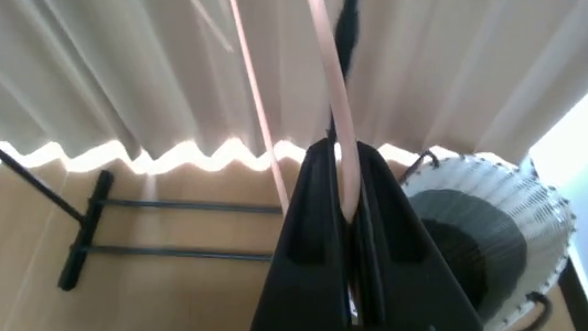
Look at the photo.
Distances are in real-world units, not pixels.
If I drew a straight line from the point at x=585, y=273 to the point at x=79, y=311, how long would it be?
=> Approx. 56.9 inches.
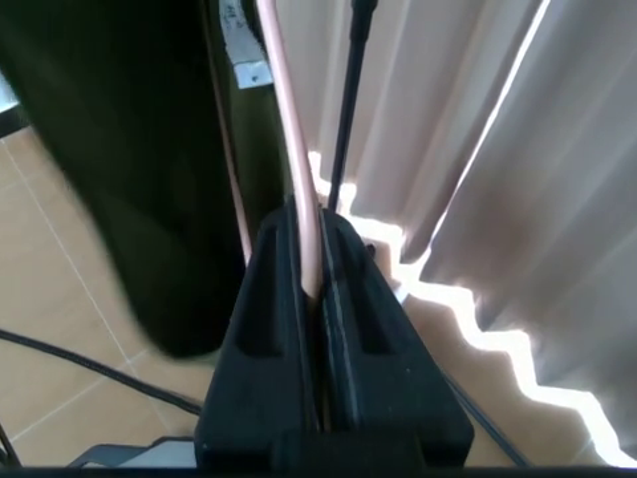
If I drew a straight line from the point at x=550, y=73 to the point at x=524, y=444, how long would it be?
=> Approx. 30.7 inches.
